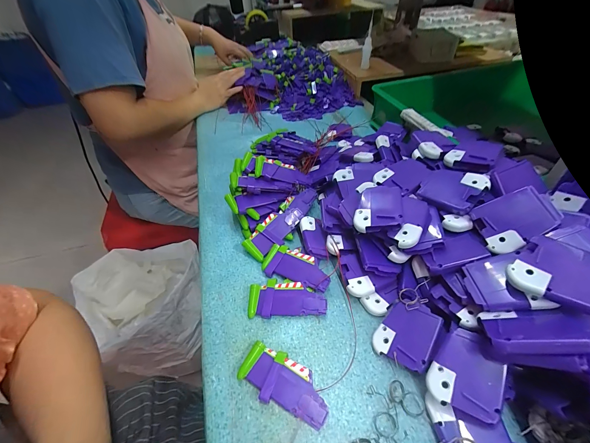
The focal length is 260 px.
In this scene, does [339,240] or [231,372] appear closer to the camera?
[231,372]

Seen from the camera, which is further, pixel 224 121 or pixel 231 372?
pixel 224 121

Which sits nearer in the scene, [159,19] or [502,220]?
[502,220]

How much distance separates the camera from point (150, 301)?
2.415 feet

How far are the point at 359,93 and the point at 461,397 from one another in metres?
0.625

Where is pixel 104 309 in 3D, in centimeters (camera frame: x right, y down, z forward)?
(-51.5, 23.7, 71.6)

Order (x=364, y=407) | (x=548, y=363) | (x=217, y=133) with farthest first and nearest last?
1. (x=217, y=133)
2. (x=364, y=407)
3. (x=548, y=363)

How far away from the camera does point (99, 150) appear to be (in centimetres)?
67.2

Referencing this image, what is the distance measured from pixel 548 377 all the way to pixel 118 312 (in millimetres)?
857

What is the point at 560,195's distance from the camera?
256 millimetres

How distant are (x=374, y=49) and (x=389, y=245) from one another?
64.6 centimetres

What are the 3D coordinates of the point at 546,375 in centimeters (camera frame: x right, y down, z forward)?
(20.0, 12.3, 21.1)

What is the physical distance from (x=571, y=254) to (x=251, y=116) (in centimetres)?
58.7

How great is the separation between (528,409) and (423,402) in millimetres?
79

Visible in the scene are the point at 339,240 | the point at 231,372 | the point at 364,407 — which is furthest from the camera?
the point at 339,240

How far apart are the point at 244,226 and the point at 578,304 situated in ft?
1.104

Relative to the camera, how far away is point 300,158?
1.538 feet

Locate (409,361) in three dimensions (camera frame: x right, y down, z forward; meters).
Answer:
(0.106, 0.130, 0.245)

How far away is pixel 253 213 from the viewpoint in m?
0.376

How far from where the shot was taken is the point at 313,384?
255mm

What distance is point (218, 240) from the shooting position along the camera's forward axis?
38.4cm

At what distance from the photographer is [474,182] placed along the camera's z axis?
0.940ft

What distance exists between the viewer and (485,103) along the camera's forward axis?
1.951ft
